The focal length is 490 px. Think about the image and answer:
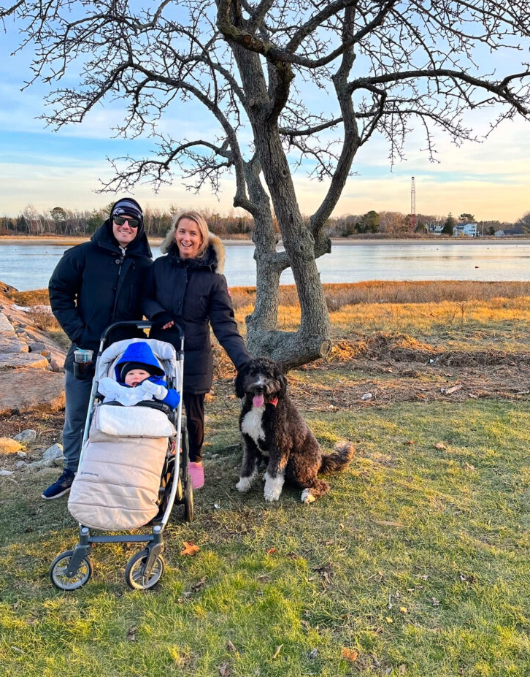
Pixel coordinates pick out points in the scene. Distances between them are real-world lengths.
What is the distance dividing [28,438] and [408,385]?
5.26 meters

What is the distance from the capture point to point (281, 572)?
3.08 m

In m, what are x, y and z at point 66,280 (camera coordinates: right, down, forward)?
(-1.47, -0.43, 3.61)

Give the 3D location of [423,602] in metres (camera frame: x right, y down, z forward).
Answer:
(0.91, 1.52, 2.83)

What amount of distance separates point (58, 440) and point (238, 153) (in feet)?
14.5

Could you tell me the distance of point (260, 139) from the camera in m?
4.83

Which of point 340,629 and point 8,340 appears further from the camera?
point 8,340

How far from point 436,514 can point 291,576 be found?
1.39 m

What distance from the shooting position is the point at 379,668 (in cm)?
238

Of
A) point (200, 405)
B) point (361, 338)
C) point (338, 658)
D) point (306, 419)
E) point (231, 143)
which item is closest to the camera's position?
point (338, 658)

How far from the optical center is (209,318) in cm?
384

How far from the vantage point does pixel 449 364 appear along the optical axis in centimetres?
872

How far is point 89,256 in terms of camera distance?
362 centimetres

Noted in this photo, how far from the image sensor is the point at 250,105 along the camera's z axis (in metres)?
4.74

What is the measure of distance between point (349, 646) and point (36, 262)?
137 ft

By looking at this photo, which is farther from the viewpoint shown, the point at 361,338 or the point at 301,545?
the point at 361,338

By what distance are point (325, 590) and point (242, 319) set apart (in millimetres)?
10803

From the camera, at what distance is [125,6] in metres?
5.29

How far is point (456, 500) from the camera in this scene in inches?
158

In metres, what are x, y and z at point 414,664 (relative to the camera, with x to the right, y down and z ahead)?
(0.73, 1.59, 2.40)

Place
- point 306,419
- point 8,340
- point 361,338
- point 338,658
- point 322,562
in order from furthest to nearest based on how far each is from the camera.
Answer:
point 361,338 → point 8,340 → point 306,419 → point 322,562 → point 338,658

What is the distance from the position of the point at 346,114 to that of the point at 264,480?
393 centimetres
